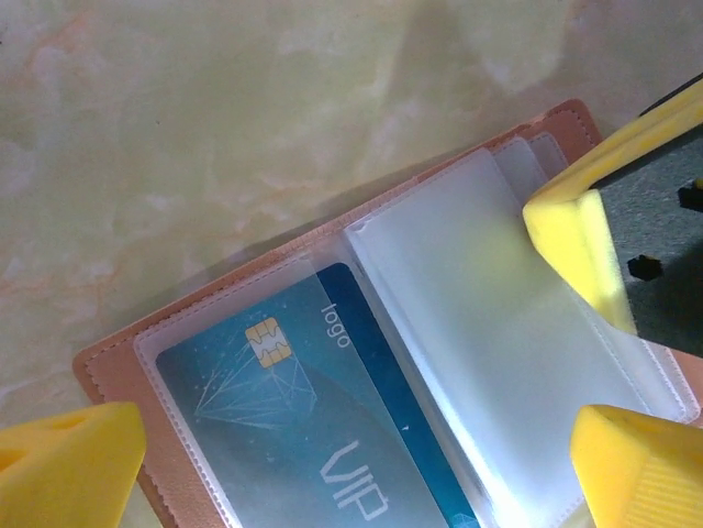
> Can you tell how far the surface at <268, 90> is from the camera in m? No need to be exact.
0.12
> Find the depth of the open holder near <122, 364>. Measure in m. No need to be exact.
0.11
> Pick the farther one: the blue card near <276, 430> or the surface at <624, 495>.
blue card near <276, 430>
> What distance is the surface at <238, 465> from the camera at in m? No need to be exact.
0.11
